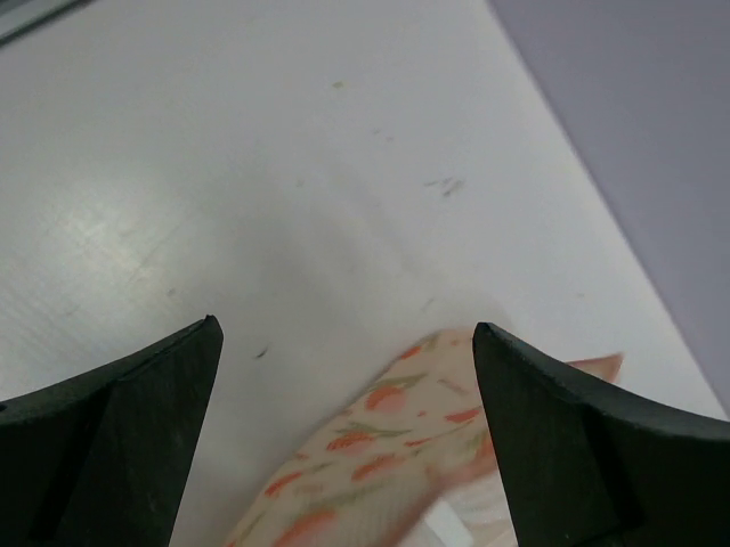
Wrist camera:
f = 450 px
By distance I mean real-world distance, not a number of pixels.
| line length the point at (703, 88) to the point at (153, 199) | 0.447 metres |
| range to the point at (298, 161) | 0.318 metres |
| sensor-to-point at (625, 375) distance | 0.513 metres |
| spatial distance the point at (298, 161) to the point at (313, 332) | 0.122 metres |
| the point at (229, 226) or the point at (703, 88) in front | The point at (229, 226) |
